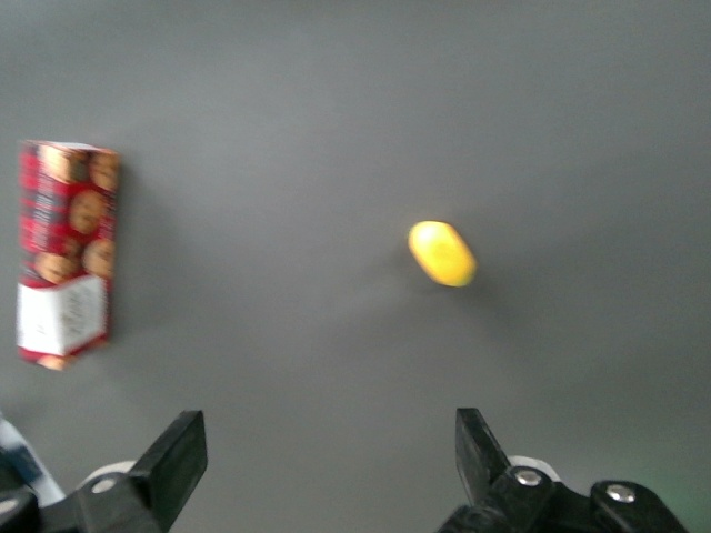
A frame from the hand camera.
i need the depth for the surface at [77, 239]
(in inches) A rough figure will do. approx. 19 inches
Which one is more in the foreground, the surface at [244, 409] or the surface at [124, 40]? the surface at [124, 40]
What's nearer the camera in this picture, the surface at [131, 24] or the surface at [631, 439]? the surface at [131, 24]
Please give distance of the surface at [124, 40] from the surface at [501, 81]. (in inches) A rough figure will do. approx. 16 inches
